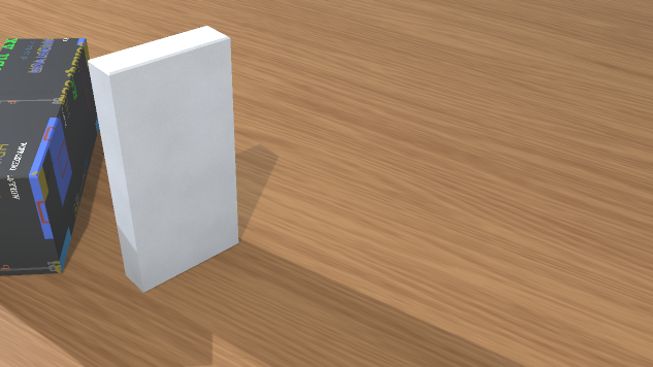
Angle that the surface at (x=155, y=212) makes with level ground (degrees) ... 90
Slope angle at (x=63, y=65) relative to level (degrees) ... 0
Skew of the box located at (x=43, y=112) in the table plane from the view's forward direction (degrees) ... 9
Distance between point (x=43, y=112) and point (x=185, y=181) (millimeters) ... 92
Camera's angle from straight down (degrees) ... 55
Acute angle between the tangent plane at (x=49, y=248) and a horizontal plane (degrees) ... 90
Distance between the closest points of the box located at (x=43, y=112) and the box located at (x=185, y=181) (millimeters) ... 31
